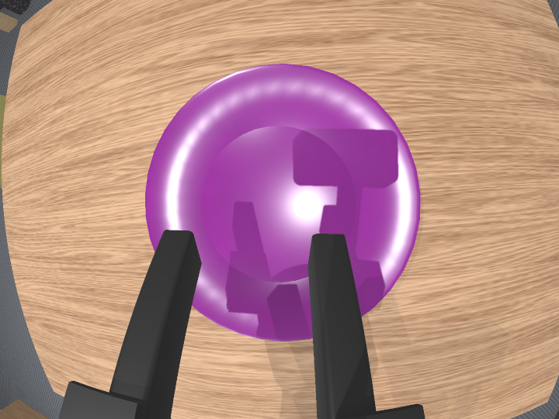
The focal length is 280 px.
Along the approach axis only, how far from the fingertips to the plate at (281, 190)? (Unit: mm)
86 mm
Along the approach axis only, how far from the fingertips to the spot at pixel (221, 124)? (Unit: mm)
115 mm
Along the approach axis only, how far from the fingertips to the spot at pixel (129, 167)? (Unit: mm)
117 mm
Along the approach axis only, how far from the fingertips to the spot at pixel (259, 77)? (Unit: mm)
124 mm
Are the gripper and the plate at (281, 190) aligned to within 50 mm? Write 1 for yes and 0 for no.
1
